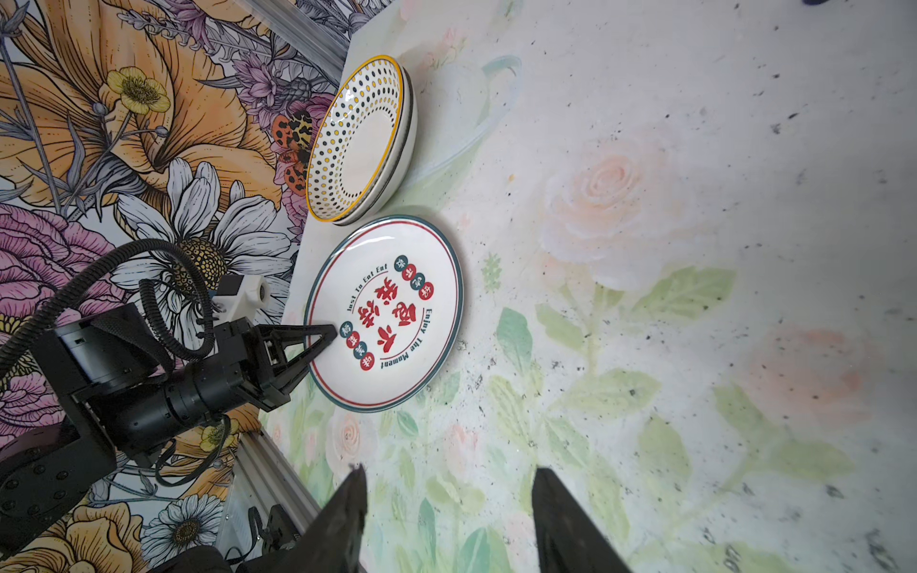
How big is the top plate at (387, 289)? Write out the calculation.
Physical span ≈ 21.1 cm
Edge pixels: (337, 404), (428, 223)
Span in pixels = √((428 - 337)² + (404 - 223)²) = 203 px
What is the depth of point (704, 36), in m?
0.210
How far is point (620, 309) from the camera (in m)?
0.215
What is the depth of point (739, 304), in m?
0.175
